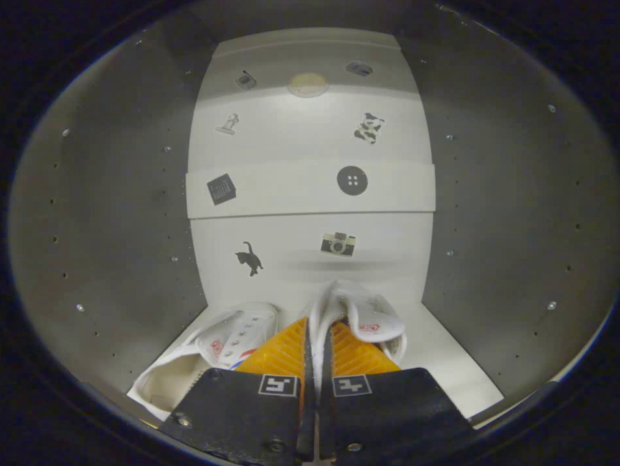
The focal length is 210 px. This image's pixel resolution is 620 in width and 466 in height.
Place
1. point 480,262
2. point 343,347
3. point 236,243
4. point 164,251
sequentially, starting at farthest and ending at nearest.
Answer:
point 236,243
point 164,251
point 480,262
point 343,347

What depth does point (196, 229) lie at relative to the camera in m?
0.260

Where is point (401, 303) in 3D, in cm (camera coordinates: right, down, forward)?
(13.4, 11.8, 27.0)

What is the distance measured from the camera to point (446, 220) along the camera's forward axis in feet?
0.709

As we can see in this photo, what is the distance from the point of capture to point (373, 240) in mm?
253

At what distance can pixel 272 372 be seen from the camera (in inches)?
3.03

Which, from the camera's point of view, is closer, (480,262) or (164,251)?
(480,262)

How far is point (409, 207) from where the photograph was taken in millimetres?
244

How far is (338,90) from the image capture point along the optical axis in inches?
8.76

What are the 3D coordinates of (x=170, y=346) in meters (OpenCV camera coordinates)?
(-0.170, 0.156, 0.172)

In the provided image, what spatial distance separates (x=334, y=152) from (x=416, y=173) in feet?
0.360

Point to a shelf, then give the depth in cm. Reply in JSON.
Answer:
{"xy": [308, 190], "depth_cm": 24.6}

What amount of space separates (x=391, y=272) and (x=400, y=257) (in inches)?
1.01

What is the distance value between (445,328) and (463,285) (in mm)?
76

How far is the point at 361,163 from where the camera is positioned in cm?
23.8

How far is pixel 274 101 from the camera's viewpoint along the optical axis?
228mm

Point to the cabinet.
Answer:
(107, 219)

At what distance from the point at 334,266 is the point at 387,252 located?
7.1 cm

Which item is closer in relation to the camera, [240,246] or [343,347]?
[343,347]
